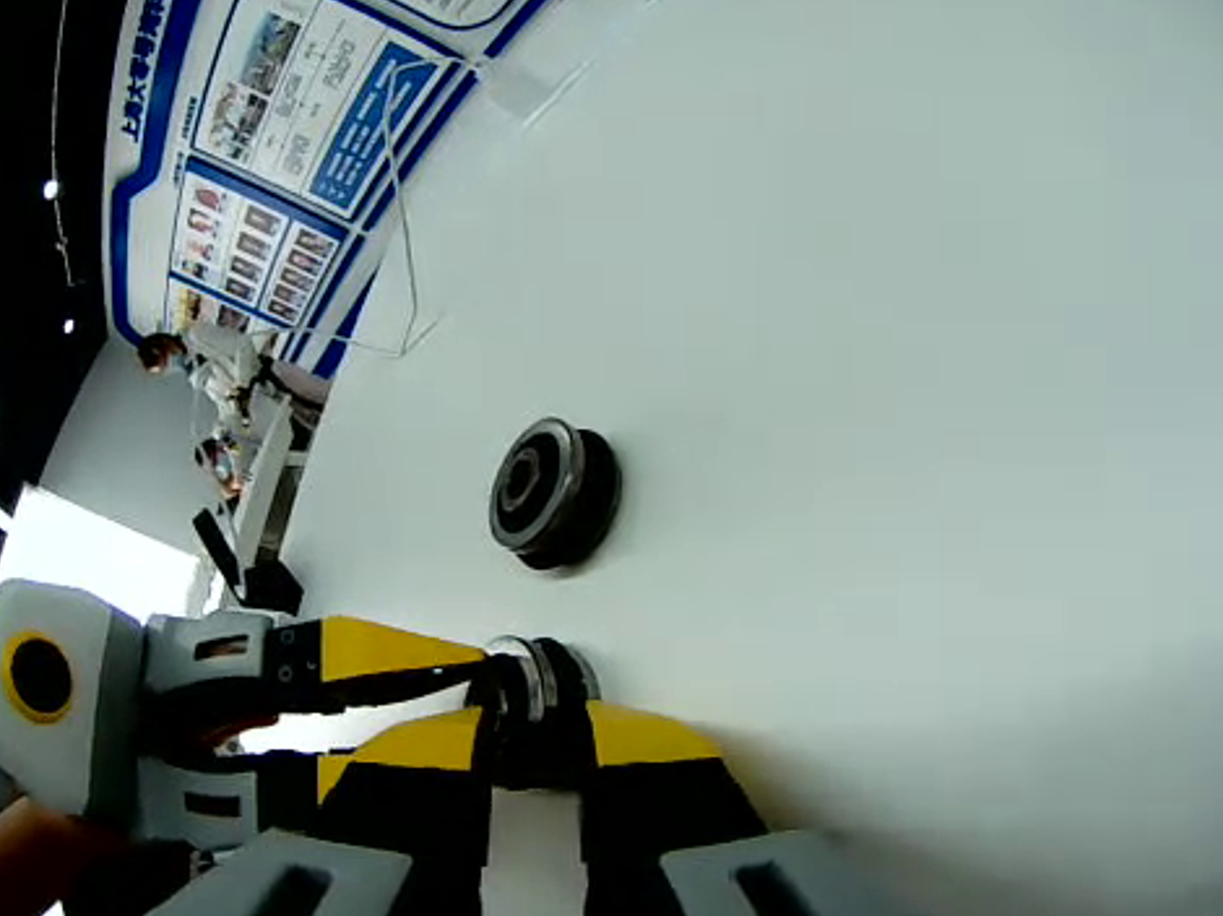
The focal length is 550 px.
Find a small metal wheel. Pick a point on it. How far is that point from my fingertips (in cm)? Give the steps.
Where the fingertips would meet: at (550, 700), depth ~ 12.5 cm
Small metal wheel: at (555, 495), depth ~ 14.5 cm
Forward = object depth - fingertip depth = 14.5 - 12.5 = 2.0 cm
Right of the fingertips ~ 0.2 cm
Down from the fingertips ~ -4.9 cm
Straight-line distance = sqrt(forward**2 + right**2 + down**2) = sqrt(2.0**2 + 0.2**2 + (-4.9)**2) = 5.3 cm
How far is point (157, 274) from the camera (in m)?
2.936
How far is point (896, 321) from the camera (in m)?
0.096
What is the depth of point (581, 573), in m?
0.153
